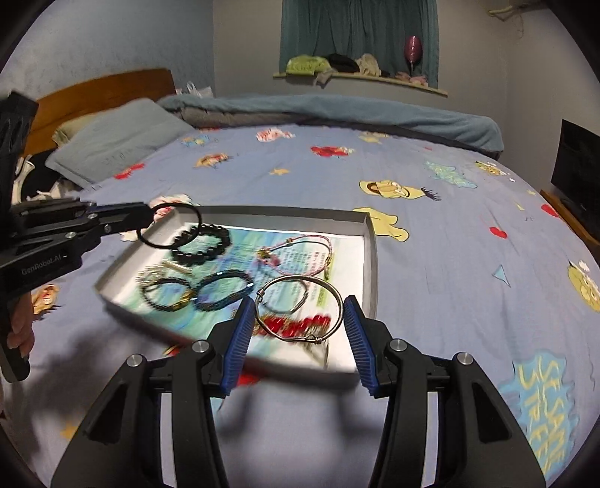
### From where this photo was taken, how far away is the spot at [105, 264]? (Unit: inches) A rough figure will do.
10 in

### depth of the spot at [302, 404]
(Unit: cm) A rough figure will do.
14 cm

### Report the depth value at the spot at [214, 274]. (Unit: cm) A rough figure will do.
25 cm

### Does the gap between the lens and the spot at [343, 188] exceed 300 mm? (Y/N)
Y

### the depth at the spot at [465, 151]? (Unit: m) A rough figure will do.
0.73 m

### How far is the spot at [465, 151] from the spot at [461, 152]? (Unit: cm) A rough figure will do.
8 cm

